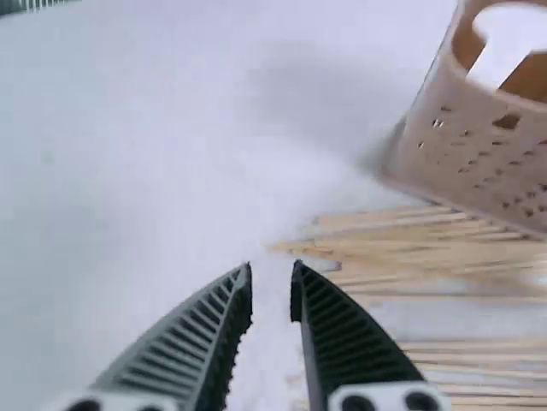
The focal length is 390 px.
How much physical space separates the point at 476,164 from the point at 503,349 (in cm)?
14.5

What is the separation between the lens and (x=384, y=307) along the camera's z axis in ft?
0.992

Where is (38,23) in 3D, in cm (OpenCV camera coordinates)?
(-23.6, -18.3, 38.7)

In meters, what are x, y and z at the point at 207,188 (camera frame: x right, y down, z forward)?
(-0.058, -0.015, 0.336)

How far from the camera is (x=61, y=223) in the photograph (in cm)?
34.5

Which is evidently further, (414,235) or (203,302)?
(414,235)

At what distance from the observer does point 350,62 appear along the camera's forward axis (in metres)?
0.343

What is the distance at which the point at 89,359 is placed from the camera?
0.320 metres

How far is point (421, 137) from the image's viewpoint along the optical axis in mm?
246

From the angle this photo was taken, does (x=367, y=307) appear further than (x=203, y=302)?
Yes

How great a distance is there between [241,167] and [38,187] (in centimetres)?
18.9

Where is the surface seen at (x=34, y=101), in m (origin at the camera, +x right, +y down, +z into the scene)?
(-0.229, -0.100, 0.371)

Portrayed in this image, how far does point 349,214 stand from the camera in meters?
0.319

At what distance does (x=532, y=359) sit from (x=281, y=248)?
203mm

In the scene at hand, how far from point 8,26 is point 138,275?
0.295 meters

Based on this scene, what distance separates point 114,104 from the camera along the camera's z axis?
0.361m

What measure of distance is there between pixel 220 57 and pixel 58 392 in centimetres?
31.9

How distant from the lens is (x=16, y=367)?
327mm

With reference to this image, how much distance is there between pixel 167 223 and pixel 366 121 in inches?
7.56

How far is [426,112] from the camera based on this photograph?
0.743ft
